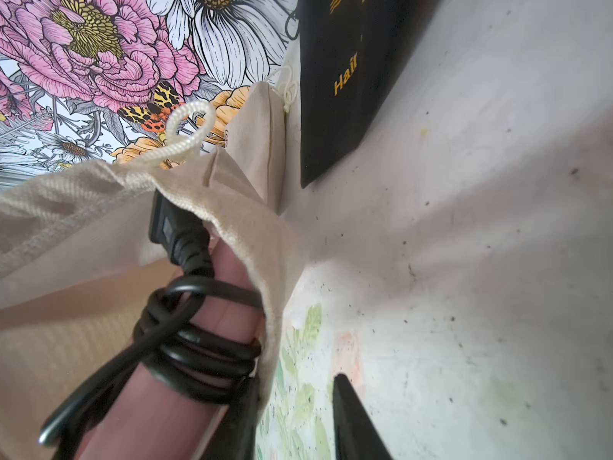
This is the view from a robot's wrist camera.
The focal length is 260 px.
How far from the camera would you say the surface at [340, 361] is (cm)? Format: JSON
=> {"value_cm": 19.4}
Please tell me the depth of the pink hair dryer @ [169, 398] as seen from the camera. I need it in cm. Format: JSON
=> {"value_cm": 8.0}
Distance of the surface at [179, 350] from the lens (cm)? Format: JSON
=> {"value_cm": 8.3}
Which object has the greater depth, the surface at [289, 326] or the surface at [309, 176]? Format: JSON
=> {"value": "surface at [289, 326]"}
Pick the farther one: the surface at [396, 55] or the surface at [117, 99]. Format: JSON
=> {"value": "surface at [117, 99]"}
